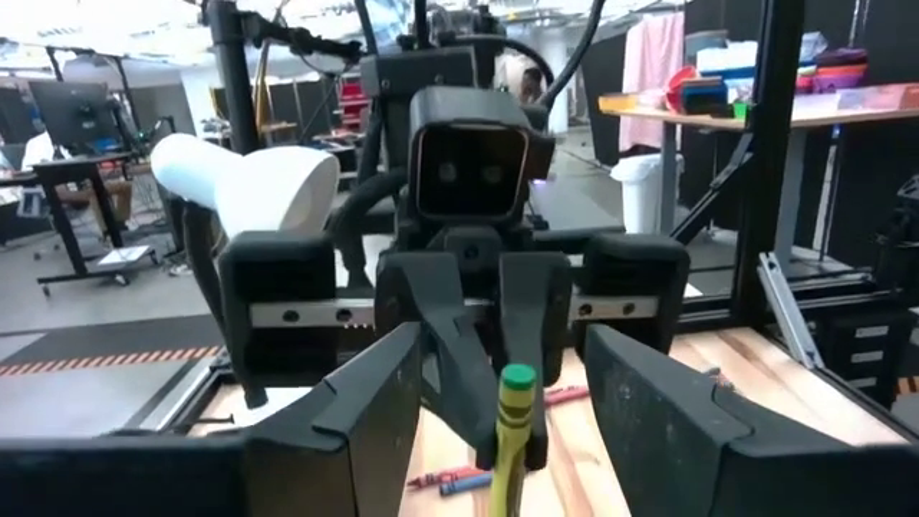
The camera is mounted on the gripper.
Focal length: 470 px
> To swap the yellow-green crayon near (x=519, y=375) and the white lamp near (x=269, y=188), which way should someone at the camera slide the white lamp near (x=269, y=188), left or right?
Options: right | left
right
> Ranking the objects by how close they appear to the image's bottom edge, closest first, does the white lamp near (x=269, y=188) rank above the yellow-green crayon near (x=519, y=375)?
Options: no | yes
no
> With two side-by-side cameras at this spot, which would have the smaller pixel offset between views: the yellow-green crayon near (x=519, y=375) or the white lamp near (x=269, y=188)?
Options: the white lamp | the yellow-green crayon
the white lamp
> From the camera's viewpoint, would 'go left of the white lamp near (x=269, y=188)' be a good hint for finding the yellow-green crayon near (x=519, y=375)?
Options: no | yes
no
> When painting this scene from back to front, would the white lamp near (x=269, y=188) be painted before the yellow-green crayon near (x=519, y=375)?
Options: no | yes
yes
